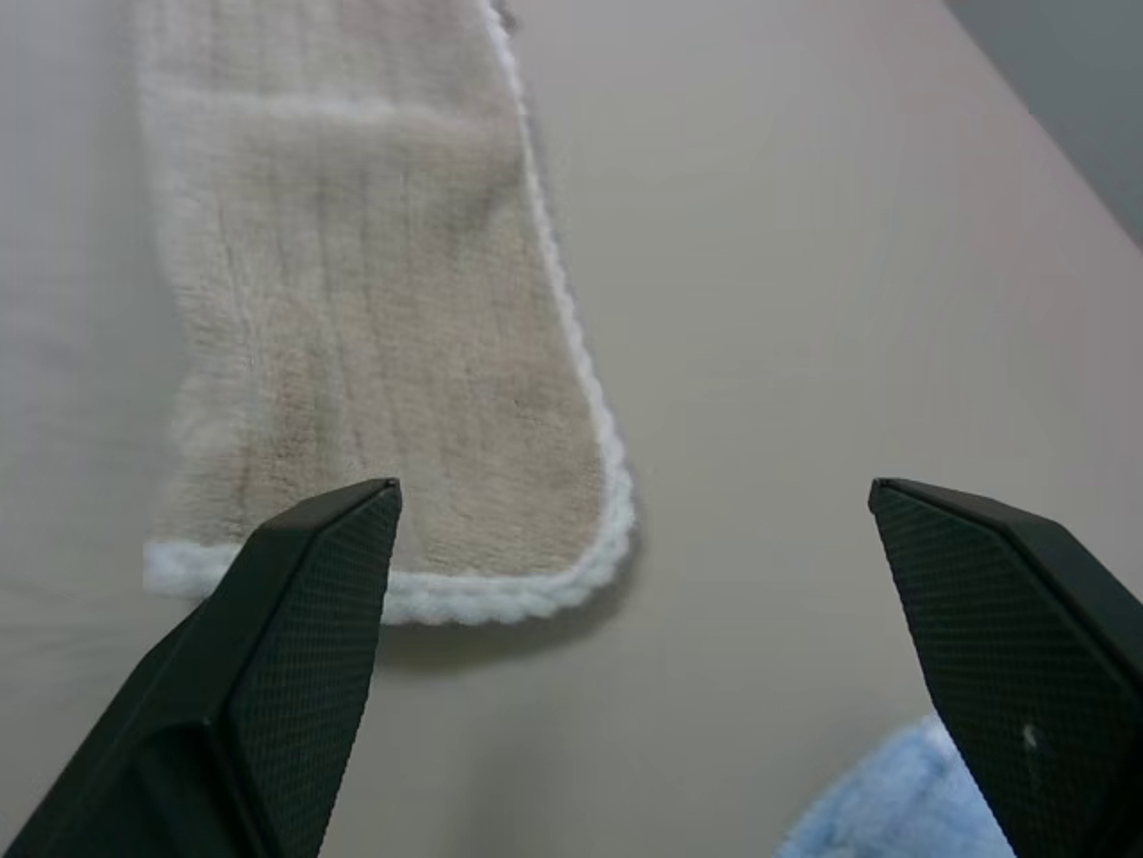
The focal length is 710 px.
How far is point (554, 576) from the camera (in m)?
0.164
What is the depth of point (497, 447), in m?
0.176
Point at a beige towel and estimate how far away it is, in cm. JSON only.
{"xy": [359, 249], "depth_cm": 18.4}
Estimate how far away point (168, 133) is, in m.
0.186
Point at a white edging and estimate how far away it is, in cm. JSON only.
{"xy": [181, 567], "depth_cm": 14.2}
